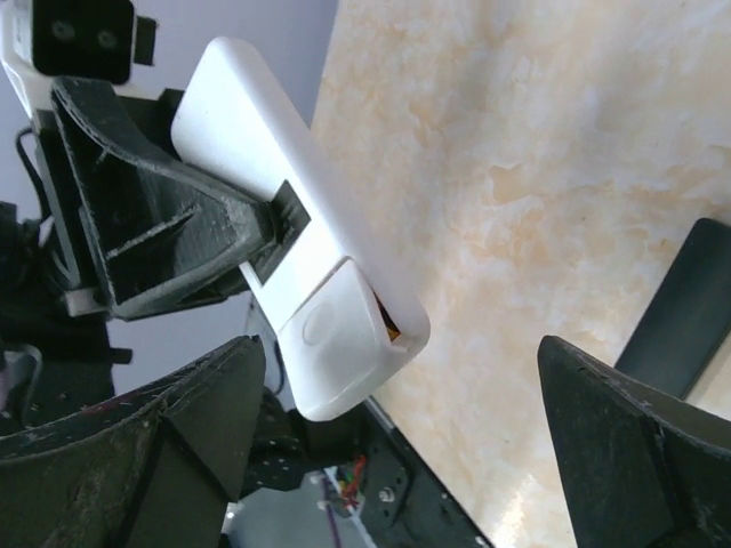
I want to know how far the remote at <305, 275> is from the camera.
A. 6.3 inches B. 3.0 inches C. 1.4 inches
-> A
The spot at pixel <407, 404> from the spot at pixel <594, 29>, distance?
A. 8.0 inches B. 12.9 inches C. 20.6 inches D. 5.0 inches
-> B
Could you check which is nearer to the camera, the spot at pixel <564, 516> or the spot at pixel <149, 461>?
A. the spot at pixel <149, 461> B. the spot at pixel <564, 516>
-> A
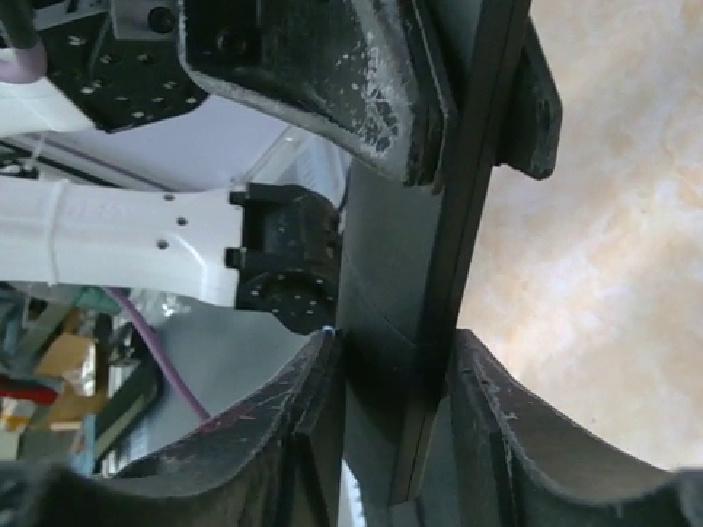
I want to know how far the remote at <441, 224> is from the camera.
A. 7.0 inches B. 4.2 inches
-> B
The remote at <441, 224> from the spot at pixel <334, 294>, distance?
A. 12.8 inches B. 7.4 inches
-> A
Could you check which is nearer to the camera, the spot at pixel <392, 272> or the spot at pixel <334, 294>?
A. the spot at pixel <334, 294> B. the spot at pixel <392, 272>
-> B
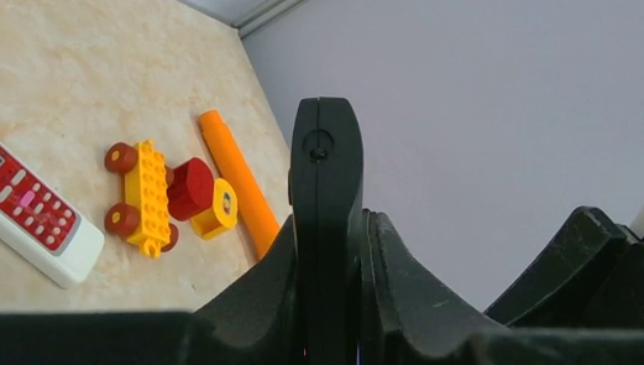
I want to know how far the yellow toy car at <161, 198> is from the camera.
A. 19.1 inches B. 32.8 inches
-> A
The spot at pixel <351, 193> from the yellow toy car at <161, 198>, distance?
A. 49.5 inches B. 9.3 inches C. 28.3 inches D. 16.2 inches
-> D
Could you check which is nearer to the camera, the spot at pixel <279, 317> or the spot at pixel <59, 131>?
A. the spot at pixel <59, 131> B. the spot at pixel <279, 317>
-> B
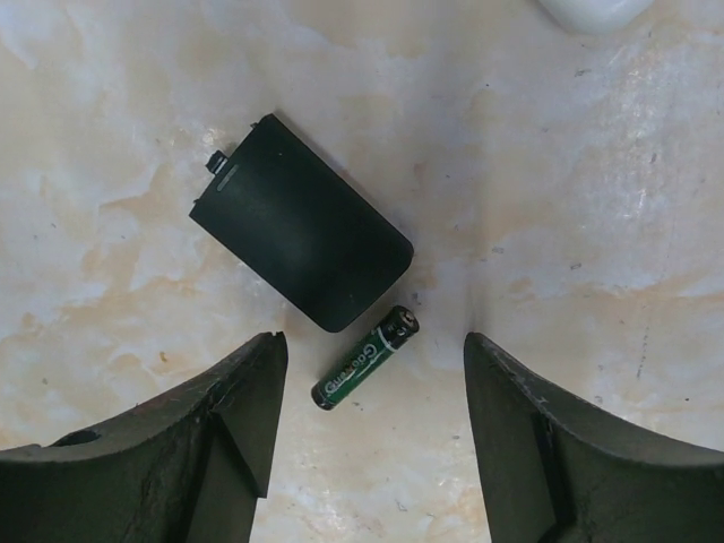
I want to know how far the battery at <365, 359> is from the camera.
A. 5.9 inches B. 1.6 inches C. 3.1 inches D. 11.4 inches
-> A
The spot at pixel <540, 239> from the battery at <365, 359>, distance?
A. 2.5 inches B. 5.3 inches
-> A
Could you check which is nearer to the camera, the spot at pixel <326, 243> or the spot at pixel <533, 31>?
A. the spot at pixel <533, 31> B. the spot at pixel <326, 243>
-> A
